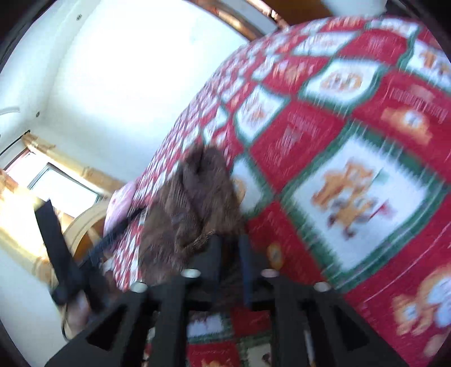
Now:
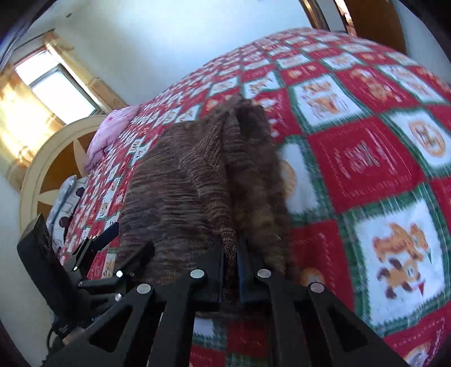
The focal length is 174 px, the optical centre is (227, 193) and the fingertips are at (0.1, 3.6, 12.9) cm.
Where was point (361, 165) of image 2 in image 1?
[288, 146]
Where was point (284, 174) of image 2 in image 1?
[238, 186]
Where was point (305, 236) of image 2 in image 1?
[258, 223]
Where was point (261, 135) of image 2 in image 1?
[215, 165]
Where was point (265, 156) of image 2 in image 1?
[217, 180]
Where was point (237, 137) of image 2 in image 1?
[193, 176]
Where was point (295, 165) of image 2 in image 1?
[243, 176]
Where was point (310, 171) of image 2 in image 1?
[253, 174]
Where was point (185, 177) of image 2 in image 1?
[169, 220]
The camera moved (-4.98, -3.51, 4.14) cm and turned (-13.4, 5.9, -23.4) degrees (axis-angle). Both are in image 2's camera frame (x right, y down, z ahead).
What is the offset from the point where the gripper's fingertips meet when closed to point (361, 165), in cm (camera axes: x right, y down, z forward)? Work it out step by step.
Same point in image 1: (288, 146)
Lens distortion: too large to triangulate
Depth ~ 11.8 cm
Right of the camera ~ 11.8 cm
Down from the camera ~ -2.5 cm
From the fingertips = (right, down, depth) - fingertips = (11.8, -2.5, 11.8) - (0.1, 3.6, 12.9) = (11.7, -6.1, -1.1) cm
Between the fingers? no
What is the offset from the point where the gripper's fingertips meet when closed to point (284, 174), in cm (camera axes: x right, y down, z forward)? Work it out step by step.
Same point in image 1: (238, 186)
Lens distortion: small
Corrected for the turn = (238, 186) rotated by (13.4, -5.9, 23.4) degrees = (231, 147)
Shift in x = 231 - 284 = -53 px
Pixels from centre = 231 - 227 = 4 px
Depth = (focal length * move right - pixels from centre * move ahead) / shift = (174 * (-4.98) - 4 * 4.14) / (-53) = (-866.52 - 16.56) / (-53) = -883.08 / (-53) = 16.7 cm
Right of the camera ~ 5.7 cm
Down from the camera ~ -1.9 cm
From the fingertips = (right, down, depth) - fingertips = (5.7, -1.9, 16.7) - (0.1, 3.6, 12.9) = (5.6, -5.5, 3.8) cm
Between the fingers? no
